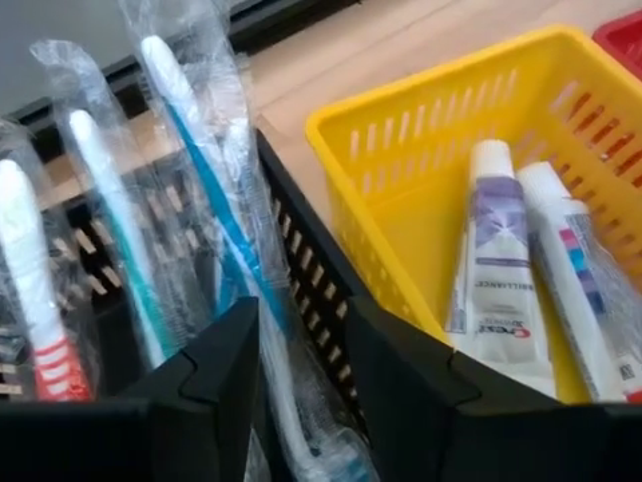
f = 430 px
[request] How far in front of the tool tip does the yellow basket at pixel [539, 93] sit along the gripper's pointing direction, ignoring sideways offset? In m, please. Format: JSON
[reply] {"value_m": 0.088}
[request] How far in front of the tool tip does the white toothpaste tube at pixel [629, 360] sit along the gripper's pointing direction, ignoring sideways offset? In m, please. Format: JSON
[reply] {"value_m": 0.030}
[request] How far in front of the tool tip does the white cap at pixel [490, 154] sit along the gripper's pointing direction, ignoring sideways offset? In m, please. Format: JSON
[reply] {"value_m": 0.084}
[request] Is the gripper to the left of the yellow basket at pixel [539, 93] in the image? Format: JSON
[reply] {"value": true}
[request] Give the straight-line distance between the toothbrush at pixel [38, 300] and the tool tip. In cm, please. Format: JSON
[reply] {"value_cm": 6.7}
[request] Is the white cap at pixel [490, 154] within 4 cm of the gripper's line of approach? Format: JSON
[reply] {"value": false}
